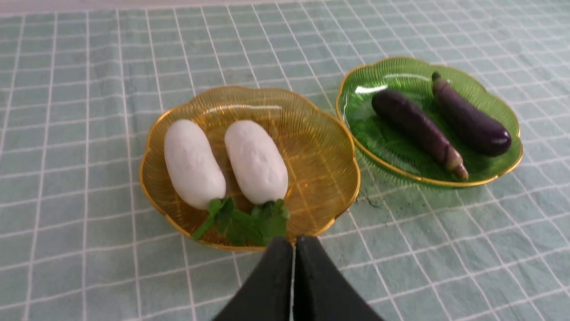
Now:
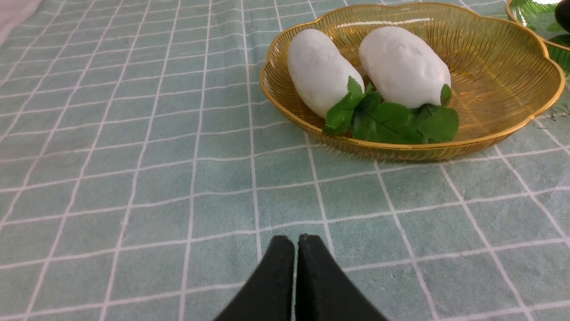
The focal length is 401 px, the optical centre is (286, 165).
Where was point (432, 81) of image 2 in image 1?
[273, 186]
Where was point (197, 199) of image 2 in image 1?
[88, 291]
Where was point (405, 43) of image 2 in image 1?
[256, 148]
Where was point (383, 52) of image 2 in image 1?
[240, 155]
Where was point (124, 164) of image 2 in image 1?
[18, 256]
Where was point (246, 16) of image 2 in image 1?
[125, 70]
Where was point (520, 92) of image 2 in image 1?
[339, 179]
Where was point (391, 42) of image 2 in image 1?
[246, 144]
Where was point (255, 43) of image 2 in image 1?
[134, 107]
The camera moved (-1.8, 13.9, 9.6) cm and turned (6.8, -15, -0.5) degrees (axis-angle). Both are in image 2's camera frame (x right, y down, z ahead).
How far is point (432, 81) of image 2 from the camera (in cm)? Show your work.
In image 1: (273, 186)
Lens distortion: small
Without the rotation = (273, 186) rotated by (-6.8, 15, 0.5) degrees = (380, 236)
Disparity in y = 236 - 81 = 155 px
Pixels from centre = 236 - 165 = 71 px
Depth = (focal length · move down - pixels from centre · move ahead) / disparity = (401 · 13.9 - 71 · 9.6) / 155 = (5573.9 - 681.6) / 155 = 4892.3 / 155 = 31.6 cm
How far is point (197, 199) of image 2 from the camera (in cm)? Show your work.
In image 1: (88, 291)
Lens distortion: small
Without the rotation = (88, 291) rotated by (-6.8, 15, 0.5) degrees = (199, 331)
Disparity in y = 331 - 199 = 132 px
Pixels from centre = 331 - 165 = 166 px
Depth = (focal length · move down - pixels from centre · move ahead) / disparity = (401 · 13.9 - 166 · 9.6) / 132 = (5573.9 - 1593.6) / 132 = 3980.3 / 132 = 30.2 cm
